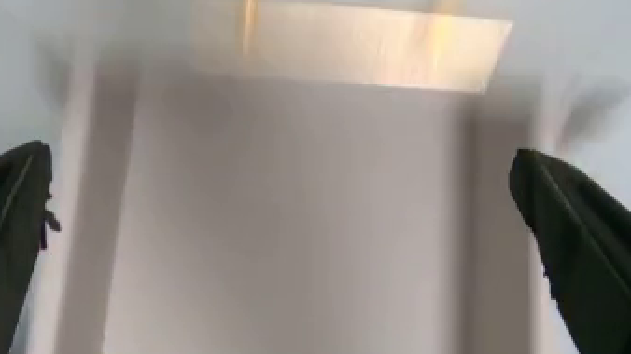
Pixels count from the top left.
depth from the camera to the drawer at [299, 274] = 56.2 centimeters
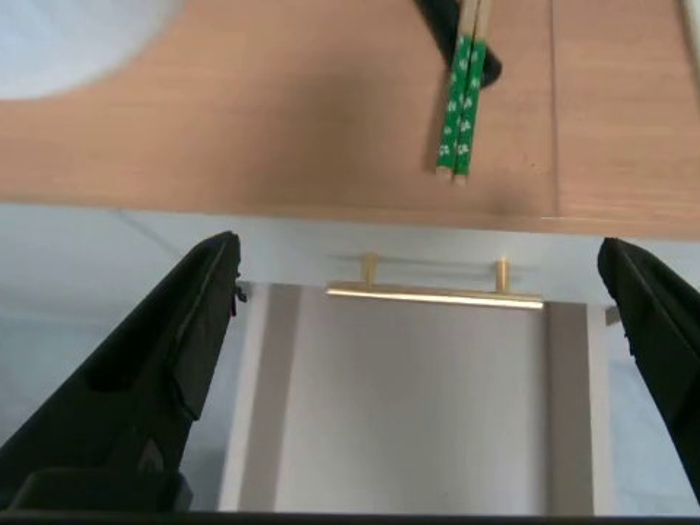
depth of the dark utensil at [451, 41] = 24.9 centimeters
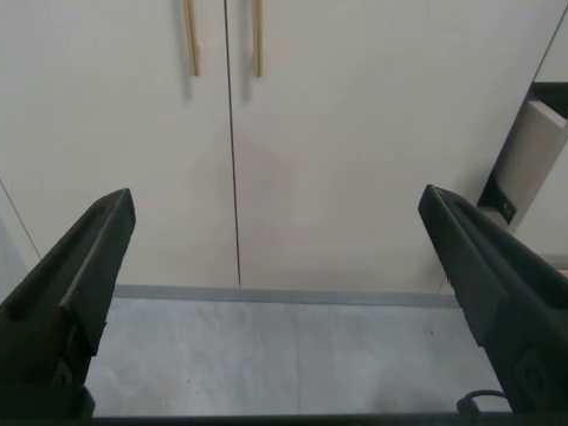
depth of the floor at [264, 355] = 82.8 centimeters
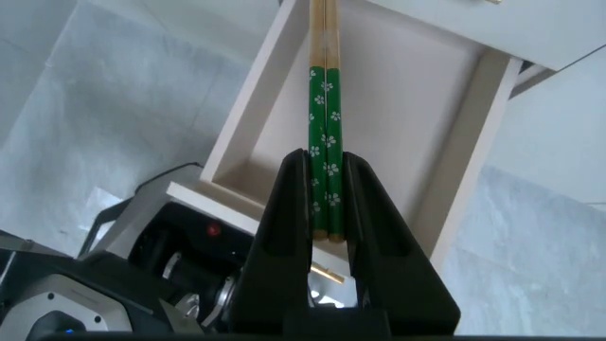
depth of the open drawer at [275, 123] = 58.3 centimeters
